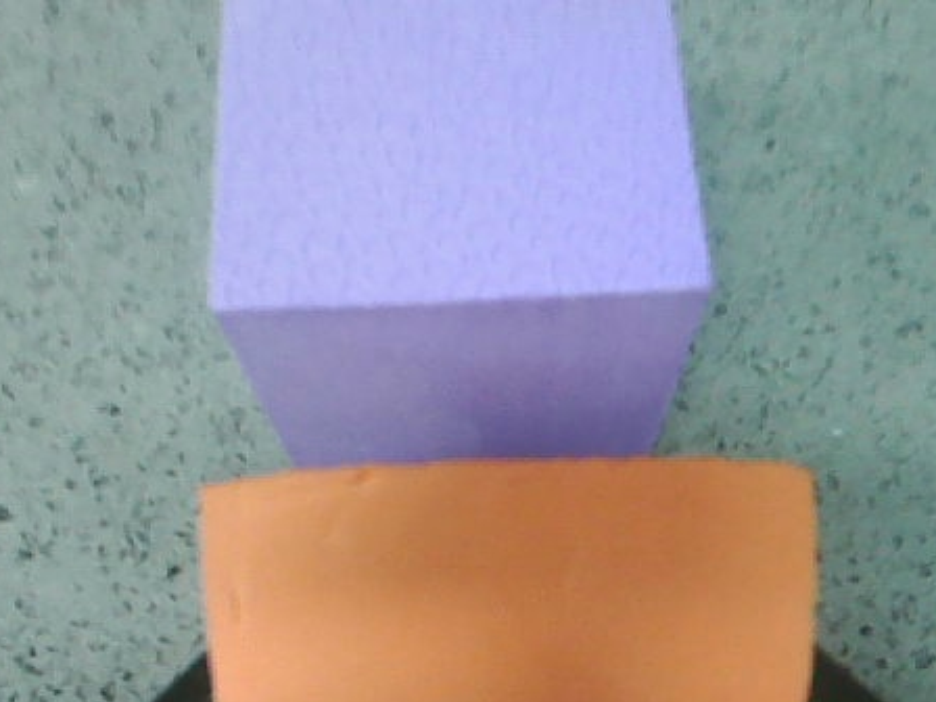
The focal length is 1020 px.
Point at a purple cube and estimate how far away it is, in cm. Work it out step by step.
Location: (458, 245)
Edge pixels: (214, 232), (703, 232)
Span in pixels = 703 - 214 = 489 px
Real span ≈ 5.9 cm
Depth = focal length · real span / span in pixels = 1020 · 5.9 / 489 = 12.3 cm
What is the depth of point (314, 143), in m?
0.130
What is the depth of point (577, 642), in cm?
9.0
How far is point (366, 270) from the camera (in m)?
0.123
